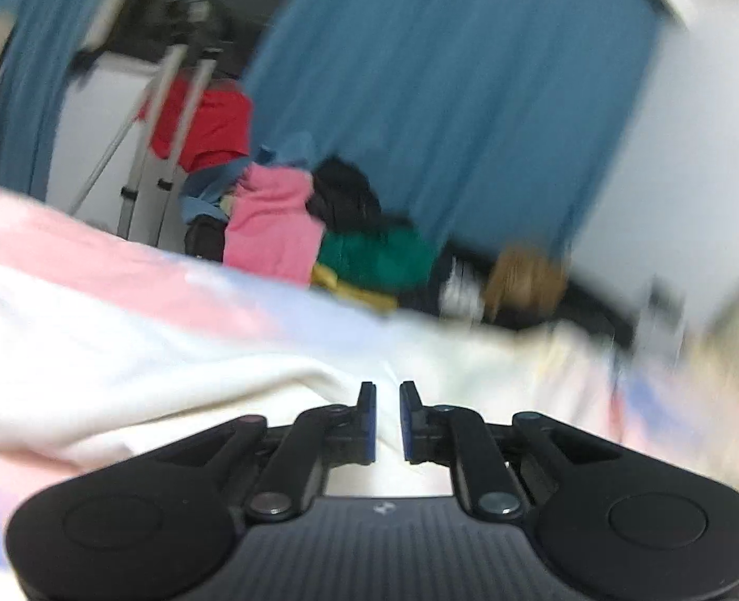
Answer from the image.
Operator: Estimate the camera's range to the spot at pixel (682, 426).
Robot: approximately 23.4 inches
Operator: Tell me which of the spot at pixel (54, 241) and the spot at pixel (640, 50) sits nearer to the lens.
Robot: the spot at pixel (54, 241)
Operator: How far is the spot at pixel (124, 232) from where the picture was taken?
Robot: approximately 37.7 inches
